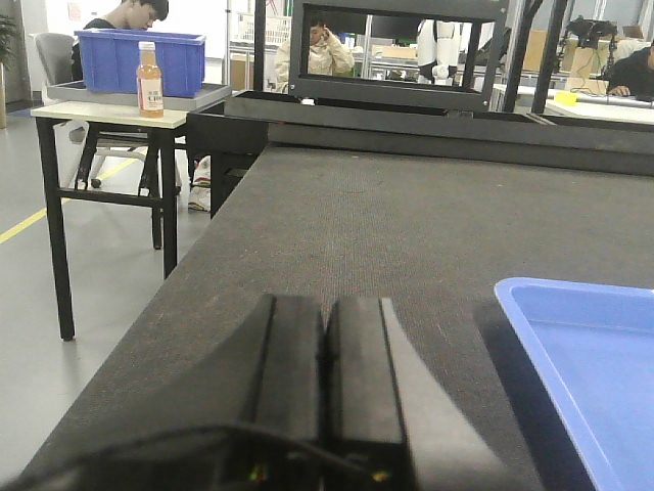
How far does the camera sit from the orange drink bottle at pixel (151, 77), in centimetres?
128.3 centimetres
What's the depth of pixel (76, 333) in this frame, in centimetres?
178.4 centimetres
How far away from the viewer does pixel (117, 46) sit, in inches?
53.9 inches
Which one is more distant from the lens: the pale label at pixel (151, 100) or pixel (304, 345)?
the pale label at pixel (151, 100)
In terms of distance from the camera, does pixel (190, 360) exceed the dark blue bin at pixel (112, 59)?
nope
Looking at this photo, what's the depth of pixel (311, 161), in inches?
36.4 inches
